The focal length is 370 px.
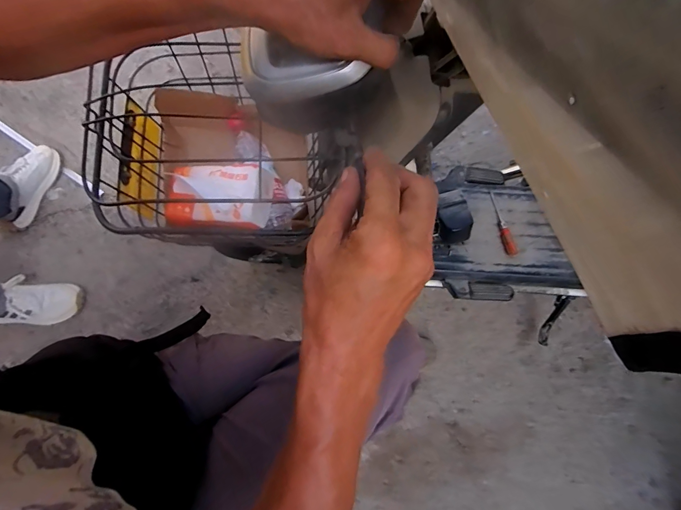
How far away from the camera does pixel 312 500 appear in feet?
0.781

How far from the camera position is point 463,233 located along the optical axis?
0.802 metres

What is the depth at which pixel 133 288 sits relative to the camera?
1.077 metres

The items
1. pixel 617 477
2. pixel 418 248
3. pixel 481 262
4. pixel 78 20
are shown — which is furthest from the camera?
pixel 617 477

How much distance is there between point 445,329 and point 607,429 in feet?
1.685

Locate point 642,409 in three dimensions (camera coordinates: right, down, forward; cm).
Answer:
(86.8, 44.4, 106.1)

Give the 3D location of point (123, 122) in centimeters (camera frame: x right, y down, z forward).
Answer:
(-30.2, -18.4, 51.5)

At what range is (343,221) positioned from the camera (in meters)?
0.252

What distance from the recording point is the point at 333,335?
0.779 feet

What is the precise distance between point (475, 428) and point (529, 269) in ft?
1.639

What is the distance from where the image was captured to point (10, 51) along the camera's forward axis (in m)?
0.261

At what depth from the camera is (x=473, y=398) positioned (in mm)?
1039

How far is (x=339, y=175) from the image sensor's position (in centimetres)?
27.4

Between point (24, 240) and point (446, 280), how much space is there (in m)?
1.210

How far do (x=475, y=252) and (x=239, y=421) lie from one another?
1.943 ft

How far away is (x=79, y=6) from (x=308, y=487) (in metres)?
0.357

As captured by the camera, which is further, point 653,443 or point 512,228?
point 653,443

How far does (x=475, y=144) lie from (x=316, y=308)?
1.210m

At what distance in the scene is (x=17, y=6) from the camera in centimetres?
24.3

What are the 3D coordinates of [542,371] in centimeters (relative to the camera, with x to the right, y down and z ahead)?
(59.5, 34.2, 108.7)

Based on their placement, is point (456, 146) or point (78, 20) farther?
point (456, 146)

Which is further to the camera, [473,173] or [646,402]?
[646,402]

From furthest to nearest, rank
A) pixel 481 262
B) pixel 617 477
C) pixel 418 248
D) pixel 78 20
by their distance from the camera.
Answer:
pixel 617 477 > pixel 481 262 > pixel 78 20 > pixel 418 248
